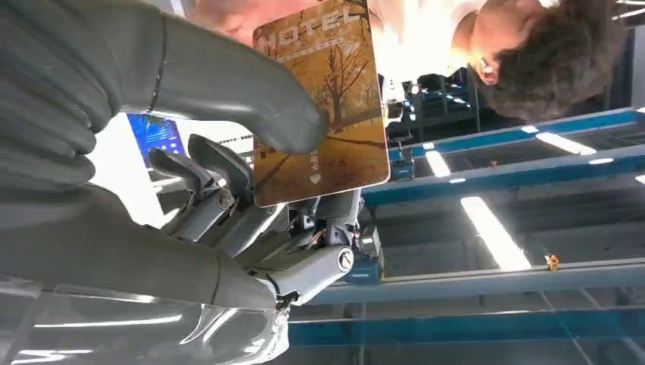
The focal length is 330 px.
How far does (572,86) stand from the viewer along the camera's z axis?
1.951ft

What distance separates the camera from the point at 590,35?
1.858 feet

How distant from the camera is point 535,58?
24.17 inches

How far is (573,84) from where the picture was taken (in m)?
0.59

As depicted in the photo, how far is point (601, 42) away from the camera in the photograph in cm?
56.2

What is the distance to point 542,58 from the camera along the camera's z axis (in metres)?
0.61

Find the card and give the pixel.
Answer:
[323,103]
